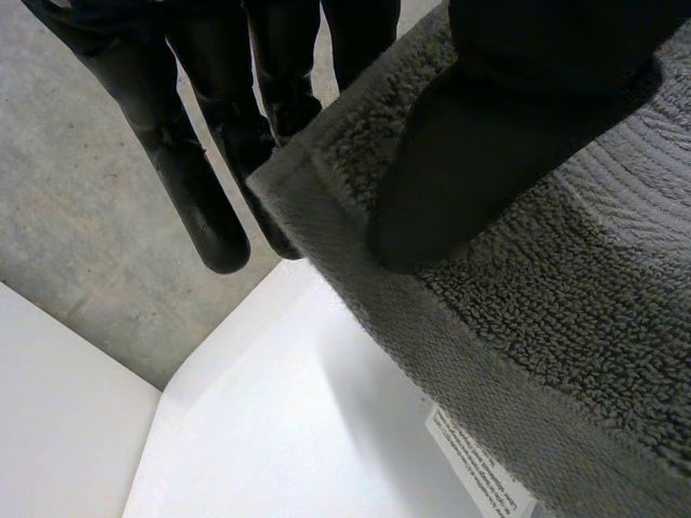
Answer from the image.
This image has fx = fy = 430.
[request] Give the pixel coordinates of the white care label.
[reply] x=475, y=475
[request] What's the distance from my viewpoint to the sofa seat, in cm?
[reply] This photo doesn't show any sofa seat.
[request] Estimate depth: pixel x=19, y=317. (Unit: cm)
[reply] The depth is 43.0 centimeters.
